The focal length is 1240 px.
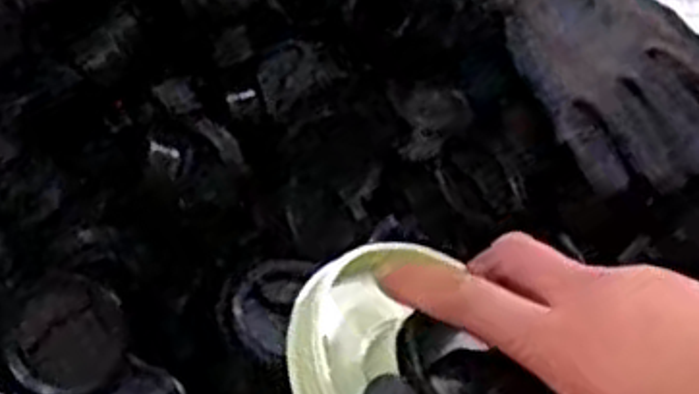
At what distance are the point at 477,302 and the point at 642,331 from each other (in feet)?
0.189

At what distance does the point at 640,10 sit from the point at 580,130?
3.08 inches

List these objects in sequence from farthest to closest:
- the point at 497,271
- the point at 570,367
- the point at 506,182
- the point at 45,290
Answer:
1. the point at 506,182
2. the point at 45,290
3. the point at 497,271
4. the point at 570,367

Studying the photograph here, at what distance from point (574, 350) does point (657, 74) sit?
0.334m

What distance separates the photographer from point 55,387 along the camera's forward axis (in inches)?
26.77

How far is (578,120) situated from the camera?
2.448 ft

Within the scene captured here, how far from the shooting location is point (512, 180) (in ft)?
2.612

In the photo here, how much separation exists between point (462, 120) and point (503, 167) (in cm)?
3.9

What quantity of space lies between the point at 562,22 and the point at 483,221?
0.428ft

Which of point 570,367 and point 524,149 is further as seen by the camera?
point 524,149

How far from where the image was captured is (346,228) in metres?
0.765

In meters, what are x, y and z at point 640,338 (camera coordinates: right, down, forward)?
(0.100, 0.049, 0.438)

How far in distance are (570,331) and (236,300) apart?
0.316 m

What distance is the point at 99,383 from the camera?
2.265 ft

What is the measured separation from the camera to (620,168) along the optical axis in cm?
74.5

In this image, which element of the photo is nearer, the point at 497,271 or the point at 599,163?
the point at 497,271

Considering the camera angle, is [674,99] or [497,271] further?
[674,99]

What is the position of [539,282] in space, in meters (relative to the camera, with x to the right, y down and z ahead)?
(0.071, 0.032, 0.470)

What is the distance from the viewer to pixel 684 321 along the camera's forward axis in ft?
1.443

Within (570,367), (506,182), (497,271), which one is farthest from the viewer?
(506,182)

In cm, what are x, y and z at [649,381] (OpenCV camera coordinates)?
(10.1, 6.2, 43.0)

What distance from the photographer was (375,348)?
1.639 ft

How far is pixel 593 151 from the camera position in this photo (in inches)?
29.36
